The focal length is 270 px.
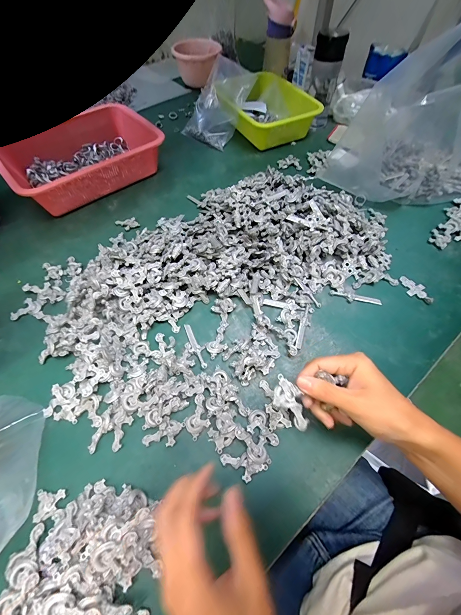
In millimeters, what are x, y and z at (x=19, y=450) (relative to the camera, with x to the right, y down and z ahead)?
(-243, 164, 311)

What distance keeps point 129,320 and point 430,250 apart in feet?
1.756

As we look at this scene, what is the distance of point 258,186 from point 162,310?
27.9 cm

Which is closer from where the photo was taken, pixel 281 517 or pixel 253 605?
pixel 253 605

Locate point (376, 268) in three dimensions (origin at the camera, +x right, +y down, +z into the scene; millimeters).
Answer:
(244, -65, 453)

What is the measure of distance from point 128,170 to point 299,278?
1.526 ft

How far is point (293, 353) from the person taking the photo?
36.9 centimetres

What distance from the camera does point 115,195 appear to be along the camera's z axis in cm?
58.8

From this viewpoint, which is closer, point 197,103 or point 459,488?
point 459,488

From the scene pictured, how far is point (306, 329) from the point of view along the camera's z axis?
40.0 centimetres

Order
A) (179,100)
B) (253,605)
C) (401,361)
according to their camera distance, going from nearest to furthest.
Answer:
(253,605), (401,361), (179,100)

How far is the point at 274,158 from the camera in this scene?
26.65 inches

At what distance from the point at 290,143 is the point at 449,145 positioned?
0.342 metres

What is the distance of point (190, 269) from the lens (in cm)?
42.2

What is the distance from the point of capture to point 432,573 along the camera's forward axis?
26.9cm

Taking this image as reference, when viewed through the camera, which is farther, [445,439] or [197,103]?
[197,103]

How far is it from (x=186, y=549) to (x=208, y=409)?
16.1 centimetres

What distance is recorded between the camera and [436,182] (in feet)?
1.870

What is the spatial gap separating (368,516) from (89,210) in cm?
70.5

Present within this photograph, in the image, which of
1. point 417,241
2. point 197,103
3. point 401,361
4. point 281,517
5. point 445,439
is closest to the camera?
point 445,439

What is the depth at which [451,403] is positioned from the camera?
1077 millimetres

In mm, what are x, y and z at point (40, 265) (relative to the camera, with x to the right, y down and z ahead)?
(-334, -73, 476)

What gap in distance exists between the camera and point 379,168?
613 mm
